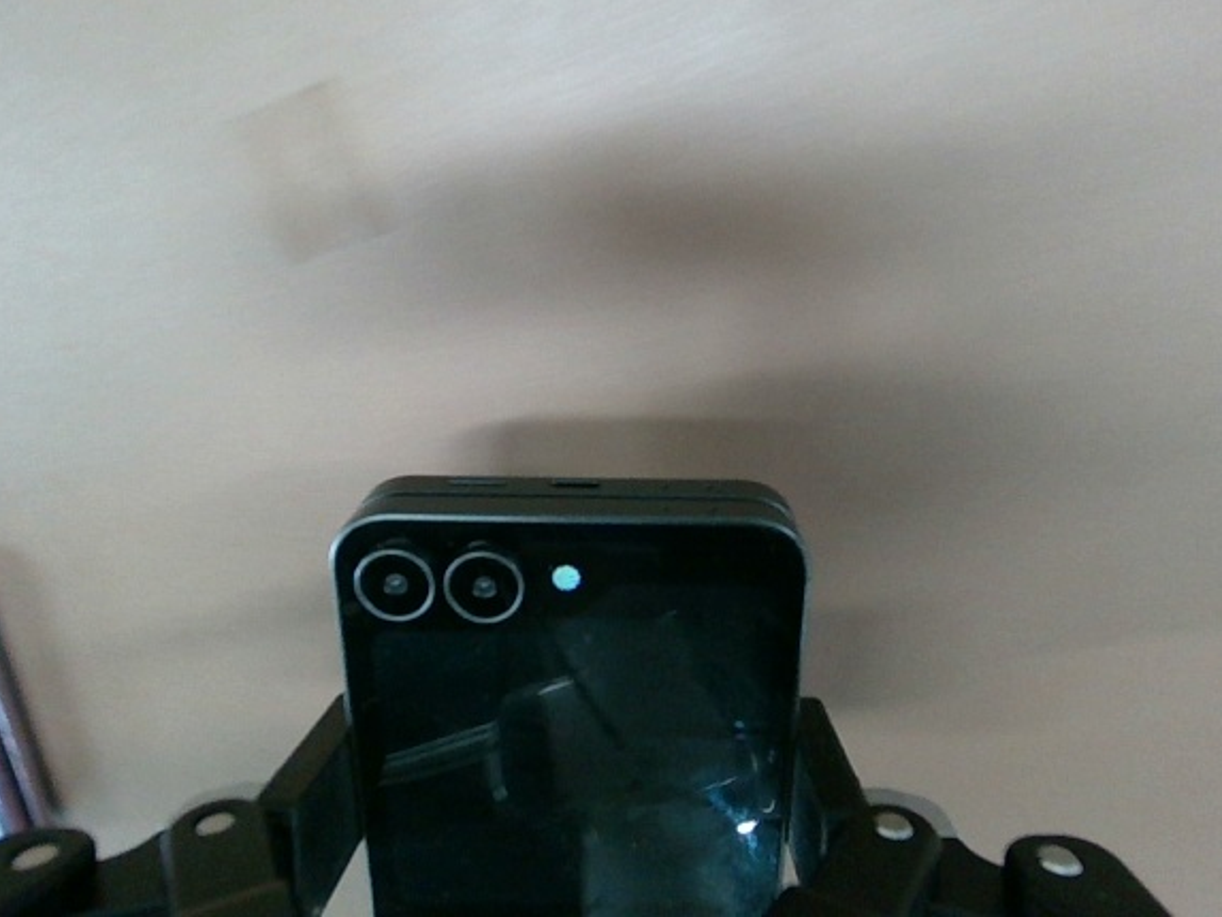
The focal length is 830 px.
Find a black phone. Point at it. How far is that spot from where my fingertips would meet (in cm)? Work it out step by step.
Where the fingertips would meet: pixel (579, 727), depth ≈ 16.4 cm
Black phone: pixel (570, 649), depth ≈ 12.8 cm
Ahead = object depth − fingertip depth = 12.8 − 16.4 = -3.6 cm
Right of the fingertips ≈ 0.1 cm
Down from the fingertips ≈ -2.6 cm
Distance = √(ahead² + right² + down²) = √((-3.6)² + 0.1² + (-2.6)²) = 4.4 cm
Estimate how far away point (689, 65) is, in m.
0.15
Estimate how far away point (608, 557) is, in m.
0.12
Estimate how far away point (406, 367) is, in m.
0.17
